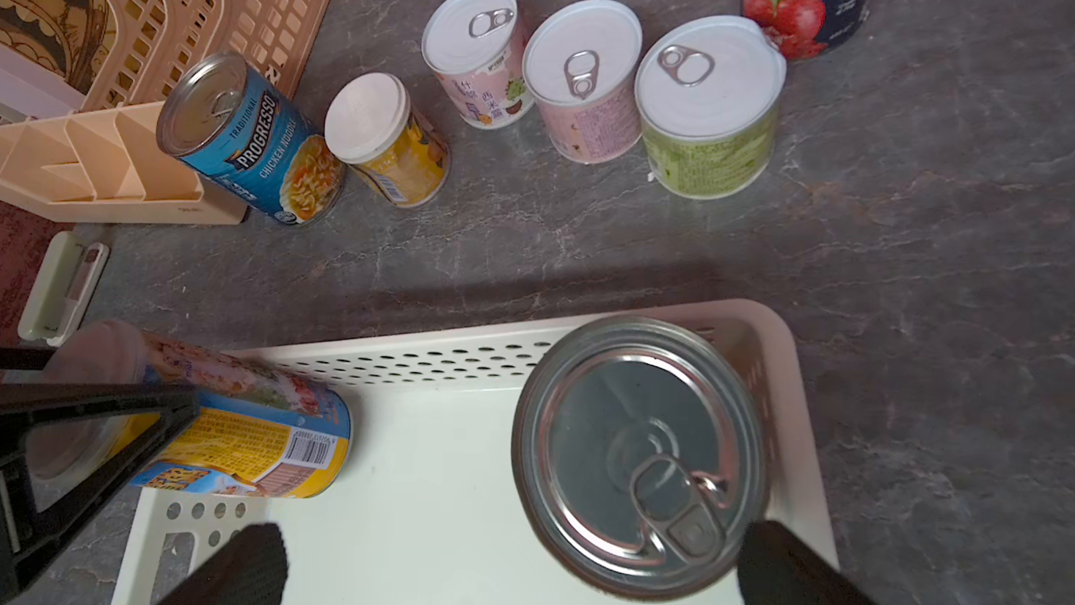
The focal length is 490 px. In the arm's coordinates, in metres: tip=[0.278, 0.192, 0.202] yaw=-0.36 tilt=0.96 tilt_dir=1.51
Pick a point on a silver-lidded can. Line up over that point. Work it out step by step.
Silver-lidded can: pixel (641, 475)
Where the gripper would land: (602, 541)
Error right in the picture ≈ 0.014 m
Error up in the picture ≈ 0.019 m
Picture right, in the arm's axes = (cos(yaw), sin(yaw)) = (cos(-0.36), sin(-0.36)) = (0.936, -0.352)
Picture up, in the arm's axes = (-sin(yaw), cos(yaw)) = (0.352, 0.936)
Move = error right · picture right + error up · picture up = 0.014 · (0.936, -0.352) + 0.019 · (0.352, 0.936) = (0.020, 0.013) m
New position = tip + move = (0.278, 0.192) + (0.020, 0.013) = (0.298, 0.205) m
Distance to move = √(0.020² + 0.013²) = 0.024 m
Lined up already (within 0.02 m)? 0.024 ≥ 0.02, so no
